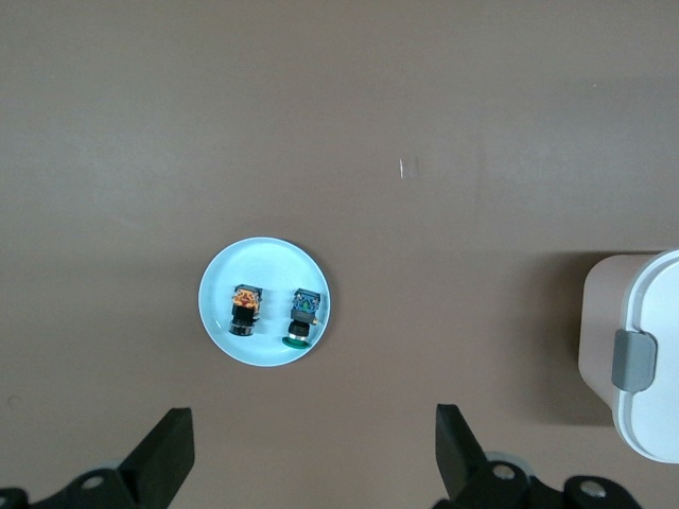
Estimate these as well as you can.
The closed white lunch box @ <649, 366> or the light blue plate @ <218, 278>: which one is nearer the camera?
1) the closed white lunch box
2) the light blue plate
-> 1)
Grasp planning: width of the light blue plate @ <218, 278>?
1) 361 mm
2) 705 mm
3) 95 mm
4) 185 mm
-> 4)
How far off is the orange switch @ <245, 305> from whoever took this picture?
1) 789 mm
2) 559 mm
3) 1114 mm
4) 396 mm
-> 2)
